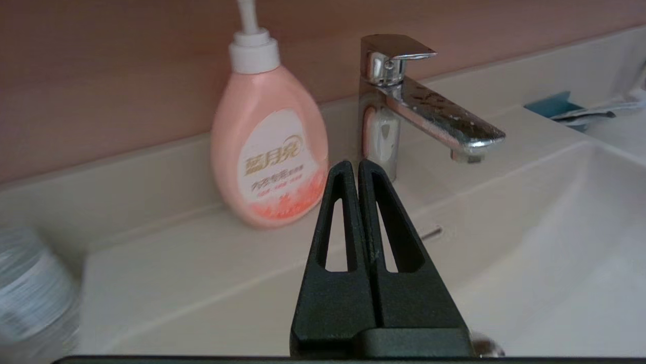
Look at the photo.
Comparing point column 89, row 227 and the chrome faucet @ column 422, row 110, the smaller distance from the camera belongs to the chrome faucet @ column 422, row 110.
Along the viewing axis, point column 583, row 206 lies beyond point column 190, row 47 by 13 cm.
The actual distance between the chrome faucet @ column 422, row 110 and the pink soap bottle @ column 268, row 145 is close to 13 cm.
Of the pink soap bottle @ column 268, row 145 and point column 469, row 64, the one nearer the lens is the pink soap bottle @ column 268, row 145.
